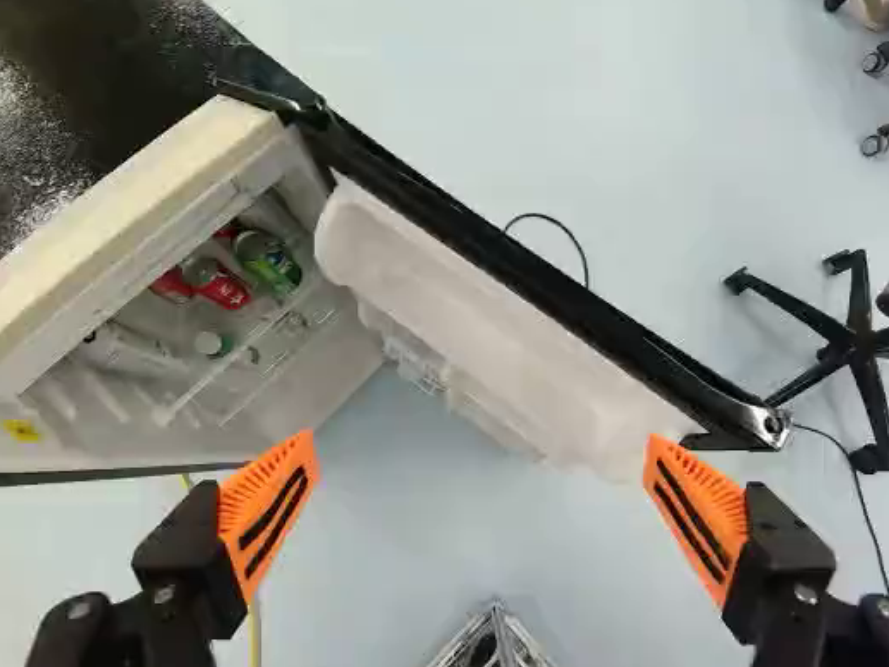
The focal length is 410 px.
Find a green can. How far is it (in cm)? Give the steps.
Location: (263, 255)
Opposite edges: (255, 276), (282, 243)
Span in the image = √((282 − 255)² + (276 − 243)²) = 43 px
Real span ≈ 6.8 cm
Depth = focal length × real span ÷ span in the image = 410 × 6.8 ÷ 43 = 64.8 cm
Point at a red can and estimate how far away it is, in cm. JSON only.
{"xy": [202, 272], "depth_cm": 61.9}
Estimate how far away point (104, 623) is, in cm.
9.9
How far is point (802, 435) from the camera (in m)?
1.139
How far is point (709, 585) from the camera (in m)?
0.131
